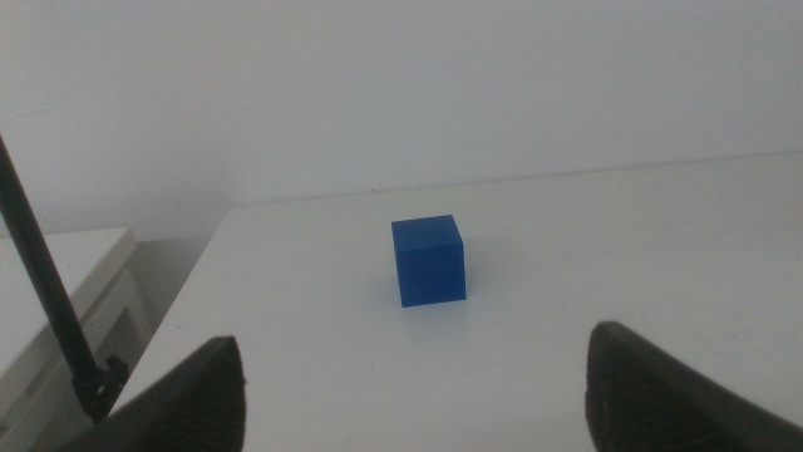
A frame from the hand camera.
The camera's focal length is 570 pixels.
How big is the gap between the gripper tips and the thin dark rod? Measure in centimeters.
38.9 centimetres
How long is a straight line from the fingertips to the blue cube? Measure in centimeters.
30.0 centimetres
